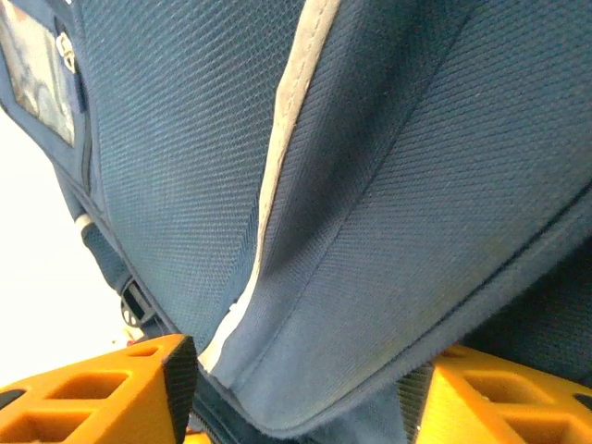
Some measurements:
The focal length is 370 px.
> Check the distance from my fingertips to the bag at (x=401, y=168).
5.3 centimeters
